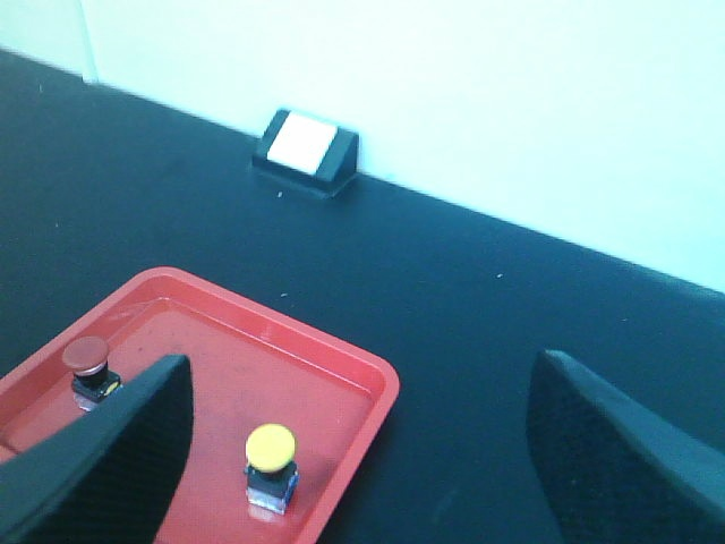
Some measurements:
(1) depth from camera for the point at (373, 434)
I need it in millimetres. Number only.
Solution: 506
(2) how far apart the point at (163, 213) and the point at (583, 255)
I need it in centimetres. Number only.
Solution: 59.6
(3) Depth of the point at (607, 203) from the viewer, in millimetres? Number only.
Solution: 761
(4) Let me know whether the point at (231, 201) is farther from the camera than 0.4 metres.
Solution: yes
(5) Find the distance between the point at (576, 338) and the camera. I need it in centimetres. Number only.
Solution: 67.1
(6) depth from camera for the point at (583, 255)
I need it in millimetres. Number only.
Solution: 794
